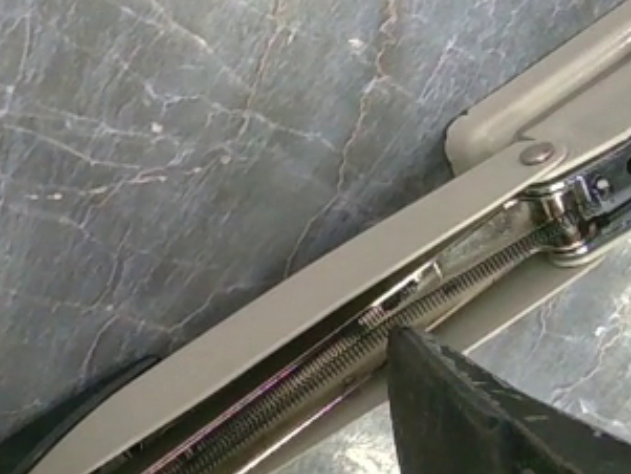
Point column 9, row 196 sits 143 millimetres from the camera.
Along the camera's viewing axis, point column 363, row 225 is 172 millimetres out.
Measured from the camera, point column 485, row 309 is 160 millimetres away.
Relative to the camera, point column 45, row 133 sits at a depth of 142 millimetres.
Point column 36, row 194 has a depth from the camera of 145 millimetres.
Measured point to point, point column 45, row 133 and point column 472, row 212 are 77 millimetres apart.
